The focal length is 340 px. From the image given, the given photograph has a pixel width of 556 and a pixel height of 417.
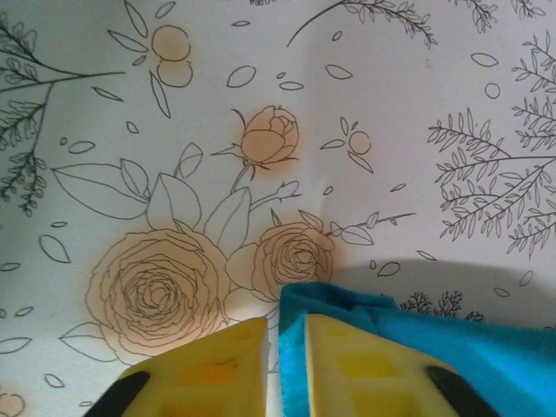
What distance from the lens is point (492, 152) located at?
4.79 inches

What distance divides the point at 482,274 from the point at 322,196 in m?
0.069

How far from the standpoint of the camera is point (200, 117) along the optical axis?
9.8 centimetres

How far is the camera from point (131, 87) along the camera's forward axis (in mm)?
93

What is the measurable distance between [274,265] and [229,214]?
21mm

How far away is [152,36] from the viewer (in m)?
0.093

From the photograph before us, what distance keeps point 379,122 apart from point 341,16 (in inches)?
1.38

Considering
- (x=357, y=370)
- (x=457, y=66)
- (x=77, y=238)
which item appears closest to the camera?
(x=357, y=370)

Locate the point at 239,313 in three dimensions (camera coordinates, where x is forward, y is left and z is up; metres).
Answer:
(0.104, 0.013, -0.032)

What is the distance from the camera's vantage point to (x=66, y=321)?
0.306 feet

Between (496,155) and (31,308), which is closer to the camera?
(31,308)

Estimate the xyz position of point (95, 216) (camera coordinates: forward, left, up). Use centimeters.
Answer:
(9.3, 5.1, -0.2)

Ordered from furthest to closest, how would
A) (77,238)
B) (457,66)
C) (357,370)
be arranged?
(457,66), (77,238), (357,370)

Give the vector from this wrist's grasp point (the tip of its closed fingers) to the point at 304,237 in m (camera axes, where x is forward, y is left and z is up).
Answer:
(0.014, -0.006, 0.025)

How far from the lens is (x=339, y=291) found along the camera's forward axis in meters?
0.110

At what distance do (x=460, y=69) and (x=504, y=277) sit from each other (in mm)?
78

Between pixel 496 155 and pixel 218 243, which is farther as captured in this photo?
pixel 496 155

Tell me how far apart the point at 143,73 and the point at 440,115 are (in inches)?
3.77

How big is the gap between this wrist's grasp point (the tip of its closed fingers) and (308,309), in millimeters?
12

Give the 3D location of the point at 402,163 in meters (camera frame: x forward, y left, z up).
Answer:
(0.114, -0.041, 0.015)

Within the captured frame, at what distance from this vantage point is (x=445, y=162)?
117 millimetres

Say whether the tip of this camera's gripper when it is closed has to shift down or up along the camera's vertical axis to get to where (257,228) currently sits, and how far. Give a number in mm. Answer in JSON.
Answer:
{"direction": "up", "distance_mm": 28}

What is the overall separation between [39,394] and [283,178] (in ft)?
0.301

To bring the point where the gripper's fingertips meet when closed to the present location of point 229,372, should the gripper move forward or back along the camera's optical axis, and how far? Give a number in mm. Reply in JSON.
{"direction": "back", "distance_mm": 26}

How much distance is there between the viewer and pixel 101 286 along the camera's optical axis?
9.5 cm

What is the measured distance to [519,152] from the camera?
0.408ft

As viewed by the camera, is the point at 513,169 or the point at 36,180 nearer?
the point at 36,180
